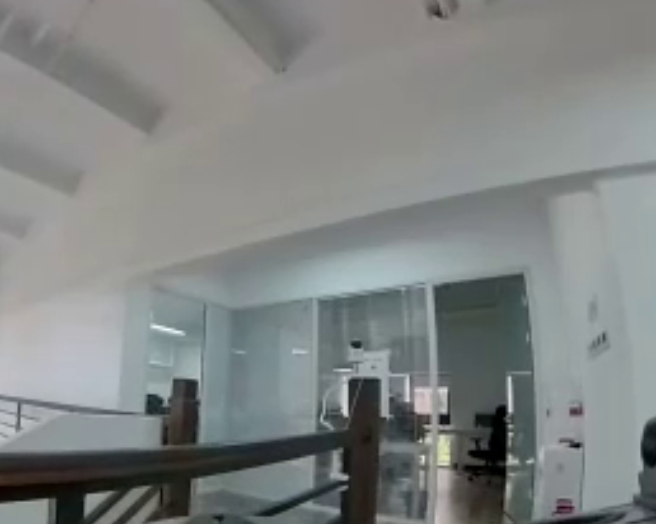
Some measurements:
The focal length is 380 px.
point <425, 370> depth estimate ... 3.75 m
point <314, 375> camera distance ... 4.07 m
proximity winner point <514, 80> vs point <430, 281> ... Point <514, 80>
